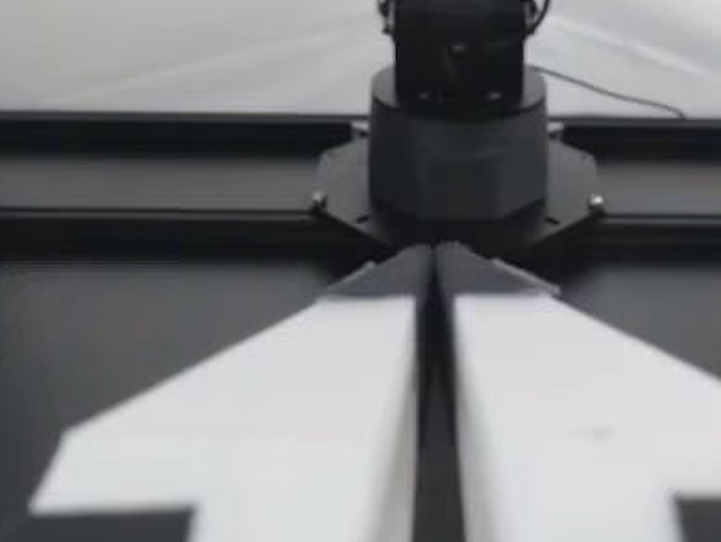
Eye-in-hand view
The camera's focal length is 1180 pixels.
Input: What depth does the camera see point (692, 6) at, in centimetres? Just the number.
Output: 93.7
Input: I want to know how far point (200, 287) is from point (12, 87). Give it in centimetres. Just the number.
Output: 38.3
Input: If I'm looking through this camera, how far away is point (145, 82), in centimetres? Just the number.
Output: 103.7
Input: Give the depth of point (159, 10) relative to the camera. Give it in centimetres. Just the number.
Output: 100.4
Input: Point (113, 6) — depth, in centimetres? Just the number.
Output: 100.1
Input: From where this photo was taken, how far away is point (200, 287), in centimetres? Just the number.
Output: 74.8
